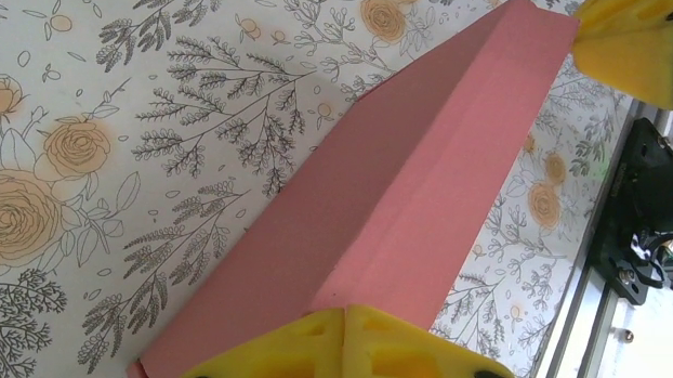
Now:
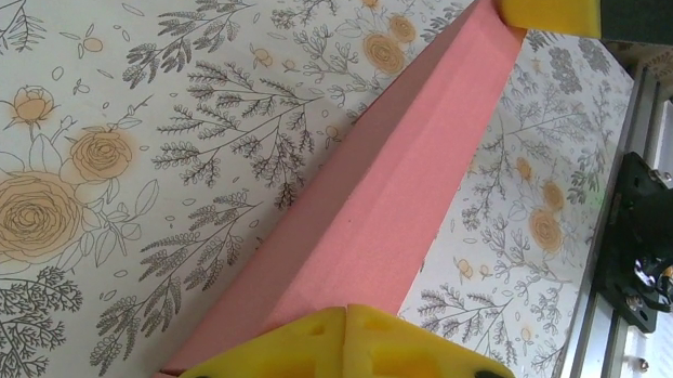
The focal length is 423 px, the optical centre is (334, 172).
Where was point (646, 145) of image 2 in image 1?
[658, 111]
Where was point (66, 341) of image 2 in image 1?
[52, 342]
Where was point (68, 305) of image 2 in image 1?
[52, 307]
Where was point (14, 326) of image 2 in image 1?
out of view
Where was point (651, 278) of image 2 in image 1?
[647, 252]
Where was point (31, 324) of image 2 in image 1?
[16, 327]
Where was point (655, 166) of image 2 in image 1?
[665, 132]
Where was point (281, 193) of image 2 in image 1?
[270, 179]
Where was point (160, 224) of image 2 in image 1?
[143, 219]
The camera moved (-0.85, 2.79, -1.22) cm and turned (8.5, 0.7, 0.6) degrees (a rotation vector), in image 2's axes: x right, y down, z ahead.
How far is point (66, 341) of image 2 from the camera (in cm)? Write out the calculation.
Match in image 1: (52, 342)
Lens distortion: small
Corrected for the turn = (52, 342) rotated by (-8.5, -0.7, -0.6) degrees = (25, 425)
Parallax in y = 425 - 341 = 84 px
Pixels from centre = 425 - 172 = 253 px
Depth = (focal length * move down - pixels from centre * move ahead) / parallax = (423 * 2.79 - 253 * (-1.22)) / 84 = (1180.17 - (-308.66)) / 84 = 1488.83 / 84 = 17.7 cm
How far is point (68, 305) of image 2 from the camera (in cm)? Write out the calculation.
Match in image 1: (52, 307)
Lens distortion: small
Corrected for the turn = (52, 307) rotated by (-8.5, -0.7, -0.6) degrees = (28, 385)
Parallax in y = 385 - 305 = 80 px
Pixels from centre = 385 - 172 = 213 px
Depth = (focal length * move down - pixels from centre * move ahead) / parallax = (423 * 2.79 - 213 * (-1.22)) / 80 = (1180.17 - (-259.86)) / 80 = 1440.03 / 80 = 18.0 cm
